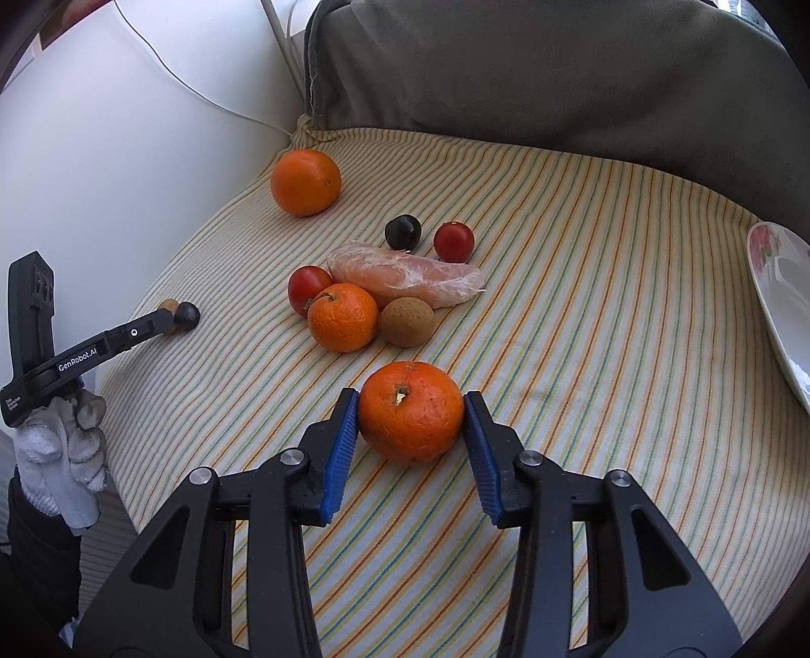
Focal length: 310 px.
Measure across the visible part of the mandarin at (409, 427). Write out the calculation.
Physical size ≈ 3.9 cm
Endpoints: (408, 464), (412, 361)
Apparent size = √((412 − 408)² + (464 − 361)²) = 103 px
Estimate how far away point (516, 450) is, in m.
0.080
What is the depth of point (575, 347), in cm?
13.3
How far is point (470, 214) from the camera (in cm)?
20.9
